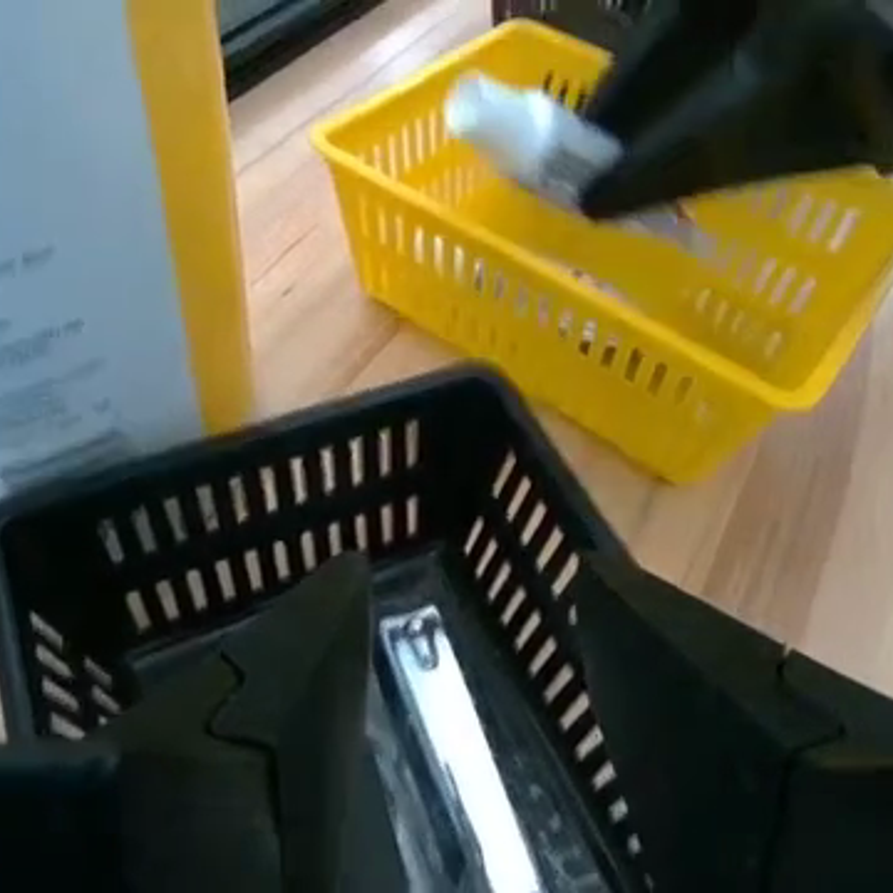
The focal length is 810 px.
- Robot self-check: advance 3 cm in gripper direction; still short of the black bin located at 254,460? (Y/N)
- Y.
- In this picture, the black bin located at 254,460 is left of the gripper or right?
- Left, judging by the image.
